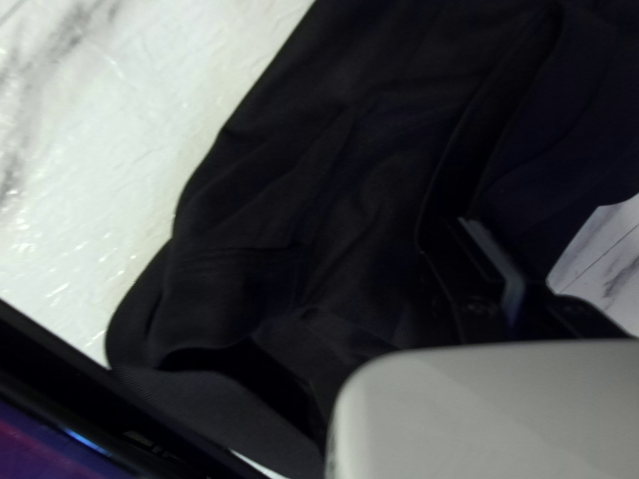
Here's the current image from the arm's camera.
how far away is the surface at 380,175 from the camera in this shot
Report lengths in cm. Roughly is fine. Approx. 21 centimeters.
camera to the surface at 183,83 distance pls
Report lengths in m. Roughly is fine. Approx. 0.19 meters.
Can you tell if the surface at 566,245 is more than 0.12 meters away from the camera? Yes.
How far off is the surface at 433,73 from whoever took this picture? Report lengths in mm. Approx. 206 millimeters.
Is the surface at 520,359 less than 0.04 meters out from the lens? No.
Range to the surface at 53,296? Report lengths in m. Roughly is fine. Approx. 0.20 meters.
